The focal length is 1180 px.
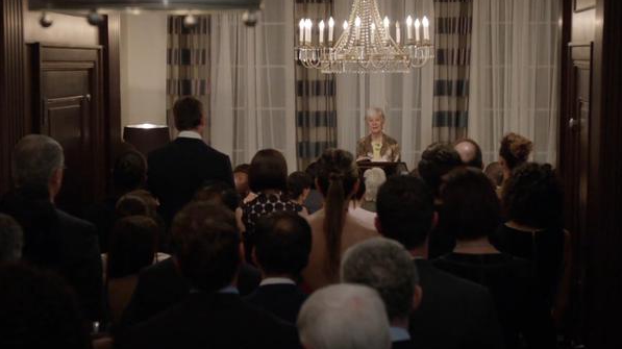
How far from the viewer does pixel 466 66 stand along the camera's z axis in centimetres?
1088

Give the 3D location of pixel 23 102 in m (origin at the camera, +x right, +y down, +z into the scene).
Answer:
(-1.29, -0.32, 5.29)

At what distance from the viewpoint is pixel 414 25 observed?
10.1m

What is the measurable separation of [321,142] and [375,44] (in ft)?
6.39

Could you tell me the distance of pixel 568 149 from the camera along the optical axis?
6.77 meters

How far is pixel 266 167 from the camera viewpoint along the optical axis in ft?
16.3

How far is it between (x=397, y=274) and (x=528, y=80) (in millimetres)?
8330

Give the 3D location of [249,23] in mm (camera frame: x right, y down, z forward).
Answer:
(-143, -351, 2741)

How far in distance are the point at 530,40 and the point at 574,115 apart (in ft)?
15.7

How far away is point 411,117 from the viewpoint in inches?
435

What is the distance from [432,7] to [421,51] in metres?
0.90

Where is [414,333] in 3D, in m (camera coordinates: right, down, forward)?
(0.29, 0.44, 3.25)

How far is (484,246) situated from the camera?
3882 millimetres

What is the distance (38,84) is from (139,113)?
561 centimetres

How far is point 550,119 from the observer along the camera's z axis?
10862 mm

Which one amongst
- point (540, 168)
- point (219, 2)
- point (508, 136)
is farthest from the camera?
point (508, 136)

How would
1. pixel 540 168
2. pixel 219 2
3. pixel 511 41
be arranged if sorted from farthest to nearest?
pixel 511 41 > pixel 540 168 > pixel 219 2

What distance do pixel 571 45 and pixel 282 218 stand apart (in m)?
3.14

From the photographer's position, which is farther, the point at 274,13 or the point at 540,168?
the point at 274,13

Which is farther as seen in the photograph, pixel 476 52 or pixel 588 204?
pixel 476 52

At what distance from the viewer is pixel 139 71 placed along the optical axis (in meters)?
11.0

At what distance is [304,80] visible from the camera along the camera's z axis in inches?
435

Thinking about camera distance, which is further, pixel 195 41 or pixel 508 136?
pixel 195 41
